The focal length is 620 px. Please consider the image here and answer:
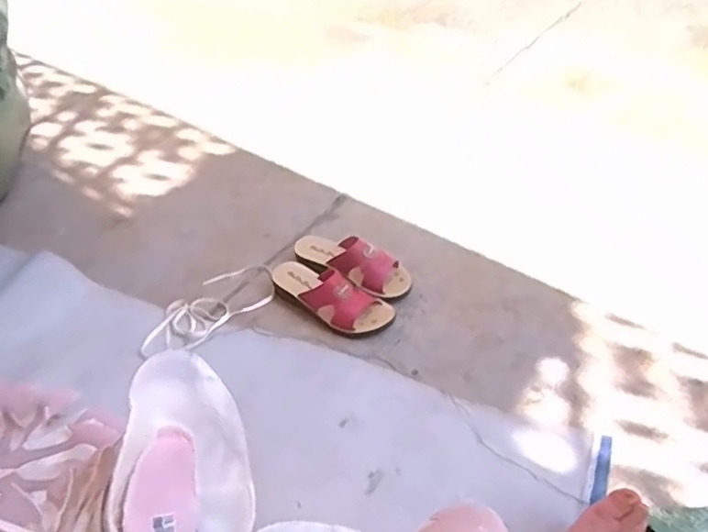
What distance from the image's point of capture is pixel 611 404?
916 millimetres

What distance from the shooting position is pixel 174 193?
1331 mm

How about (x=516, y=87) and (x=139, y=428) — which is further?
(x=516, y=87)

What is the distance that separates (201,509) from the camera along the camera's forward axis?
23.99 inches

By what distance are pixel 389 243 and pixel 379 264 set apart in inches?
5.37

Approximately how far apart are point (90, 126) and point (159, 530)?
1.201 m

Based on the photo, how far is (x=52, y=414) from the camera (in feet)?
2.631

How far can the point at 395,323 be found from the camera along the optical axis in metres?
1.040

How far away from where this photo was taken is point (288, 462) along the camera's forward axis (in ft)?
2.834

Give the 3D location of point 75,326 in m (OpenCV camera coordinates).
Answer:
(-0.462, 0.100, 1.031)

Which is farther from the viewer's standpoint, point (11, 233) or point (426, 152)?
point (426, 152)

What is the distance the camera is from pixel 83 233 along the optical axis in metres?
1.234

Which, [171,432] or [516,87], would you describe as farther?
[516,87]

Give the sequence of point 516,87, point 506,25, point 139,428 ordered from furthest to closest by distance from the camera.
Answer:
point 506,25, point 516,87, point 139,428

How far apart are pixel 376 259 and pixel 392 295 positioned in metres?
0.069

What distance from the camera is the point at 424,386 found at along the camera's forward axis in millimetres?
939

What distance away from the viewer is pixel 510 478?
82.2cm

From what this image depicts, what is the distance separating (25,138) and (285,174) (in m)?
0.643

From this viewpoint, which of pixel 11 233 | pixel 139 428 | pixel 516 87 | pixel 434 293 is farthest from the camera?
pixel 516 87

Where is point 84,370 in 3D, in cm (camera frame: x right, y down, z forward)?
(-42.7, 16.5, 98.6)

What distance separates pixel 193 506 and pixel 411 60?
146.6cm

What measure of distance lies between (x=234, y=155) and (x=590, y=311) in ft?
2.685

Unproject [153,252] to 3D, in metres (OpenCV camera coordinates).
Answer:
(-0.383, -0.025, 1.186)
